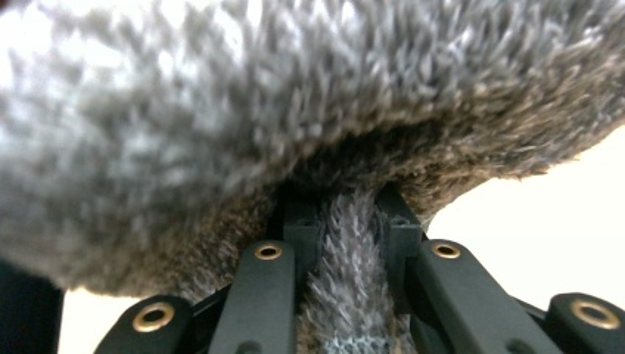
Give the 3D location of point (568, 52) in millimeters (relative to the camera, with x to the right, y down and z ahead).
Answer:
(46, -23, 57)

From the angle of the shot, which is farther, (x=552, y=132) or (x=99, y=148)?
(x=552, y=132)

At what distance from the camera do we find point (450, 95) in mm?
59

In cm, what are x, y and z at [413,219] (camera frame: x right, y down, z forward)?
(2.4, 1.0, 7.6)

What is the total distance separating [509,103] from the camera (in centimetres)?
6.3

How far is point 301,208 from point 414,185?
0.114ft

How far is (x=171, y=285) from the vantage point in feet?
0.28

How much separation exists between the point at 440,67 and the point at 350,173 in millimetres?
32

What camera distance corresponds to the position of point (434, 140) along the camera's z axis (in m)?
0.07

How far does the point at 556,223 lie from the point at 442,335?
0.21 meters

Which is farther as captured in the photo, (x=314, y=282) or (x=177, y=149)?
(x=314, y=282)

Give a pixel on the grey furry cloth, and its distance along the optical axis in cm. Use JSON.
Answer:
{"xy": [295, 126], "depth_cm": 5.5}

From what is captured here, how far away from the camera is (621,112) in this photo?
2.77 inches

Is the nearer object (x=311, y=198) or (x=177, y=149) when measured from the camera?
(x=177, y=149)

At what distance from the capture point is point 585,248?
20.8 cm

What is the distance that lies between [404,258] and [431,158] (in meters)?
0.02

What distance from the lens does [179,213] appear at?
0.06 metres

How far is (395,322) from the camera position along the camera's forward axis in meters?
0.07
